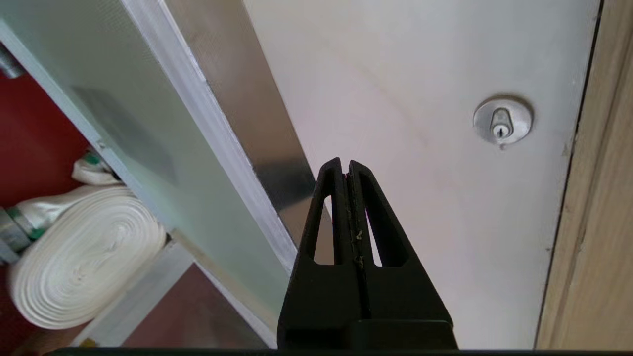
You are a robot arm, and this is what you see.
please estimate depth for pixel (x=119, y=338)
61.5 cm
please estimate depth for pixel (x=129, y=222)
61.7 cm
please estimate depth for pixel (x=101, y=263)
59.1 cm
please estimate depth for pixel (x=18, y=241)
50.8 cm
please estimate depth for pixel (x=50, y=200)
53.8 cm
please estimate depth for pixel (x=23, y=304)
50.7 cm
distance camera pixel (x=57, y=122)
60.2 cm
